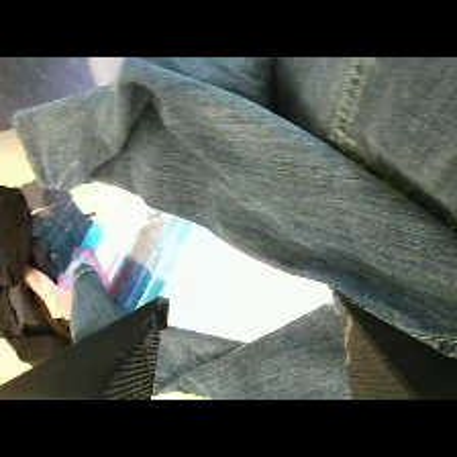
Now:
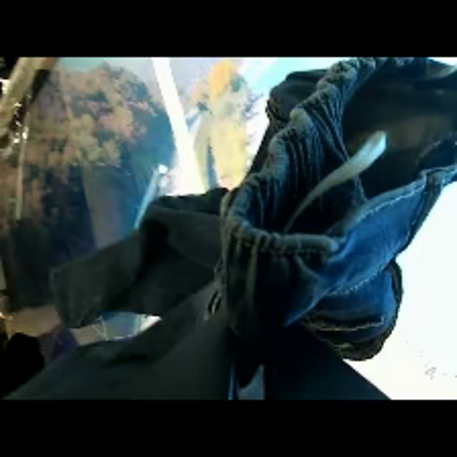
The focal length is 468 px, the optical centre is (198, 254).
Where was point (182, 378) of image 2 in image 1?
on the gripper
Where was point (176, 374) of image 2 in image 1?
on the gripper
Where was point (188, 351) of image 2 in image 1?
on the gripper
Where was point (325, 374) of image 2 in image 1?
on the gripper
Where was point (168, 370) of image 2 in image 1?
on the gripper
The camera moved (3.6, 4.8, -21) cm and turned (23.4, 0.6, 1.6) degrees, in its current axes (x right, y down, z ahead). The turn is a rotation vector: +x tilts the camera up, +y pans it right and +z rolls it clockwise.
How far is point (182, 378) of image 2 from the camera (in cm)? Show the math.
Same point in image 1: it moves with the camera, so can't triangulate
Depth ≈ 10.5 cm
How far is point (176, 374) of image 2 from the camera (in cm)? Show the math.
Same point in image 1: it moves with the camera, so can't triangulate
Depth ≈ 10.7 cm
